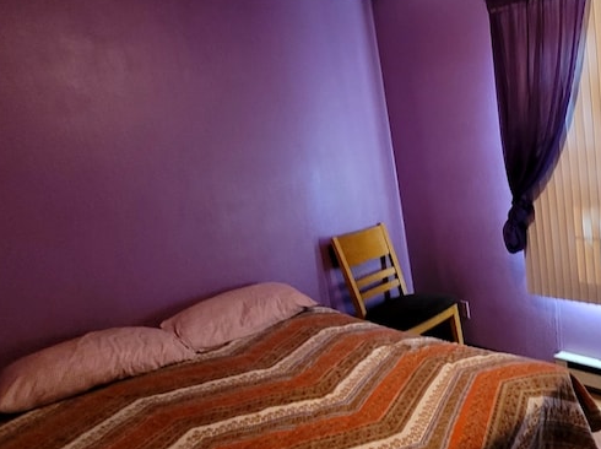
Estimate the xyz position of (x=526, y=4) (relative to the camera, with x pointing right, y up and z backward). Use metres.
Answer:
(1.06, 1.03, -2.43)

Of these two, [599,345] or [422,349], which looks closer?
[422,349]

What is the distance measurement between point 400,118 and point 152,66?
1561 mm

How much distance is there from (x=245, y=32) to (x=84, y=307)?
1547 mm

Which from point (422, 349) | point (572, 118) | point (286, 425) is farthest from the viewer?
point (572, 118)

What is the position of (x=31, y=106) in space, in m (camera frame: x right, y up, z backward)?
(-1.06, 0.47, -2.15)

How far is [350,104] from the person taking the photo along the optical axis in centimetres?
316

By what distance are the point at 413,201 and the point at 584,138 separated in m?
1.18

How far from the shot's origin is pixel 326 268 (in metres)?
3.07

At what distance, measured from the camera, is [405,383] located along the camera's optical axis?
172 cm

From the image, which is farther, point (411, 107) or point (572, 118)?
point (411, 107)

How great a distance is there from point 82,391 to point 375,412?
1137 mm

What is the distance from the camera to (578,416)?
1621mm

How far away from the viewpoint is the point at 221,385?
1.92 meters

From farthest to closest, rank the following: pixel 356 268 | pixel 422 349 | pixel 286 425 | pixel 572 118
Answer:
pixel 356 268
pixel 572 118
pixel 422 349
pixel 286 425

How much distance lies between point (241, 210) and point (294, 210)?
13.1 inches

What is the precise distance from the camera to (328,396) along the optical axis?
5.67 ft

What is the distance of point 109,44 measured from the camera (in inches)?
91.9

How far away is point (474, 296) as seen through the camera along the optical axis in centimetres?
318

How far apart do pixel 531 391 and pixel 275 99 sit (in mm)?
1931

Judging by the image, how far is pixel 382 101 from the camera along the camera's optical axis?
3347 millimetres

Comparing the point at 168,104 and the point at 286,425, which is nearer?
the point at 286,425

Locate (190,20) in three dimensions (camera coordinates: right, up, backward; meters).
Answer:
(-0.52, 0.97, -2.55)
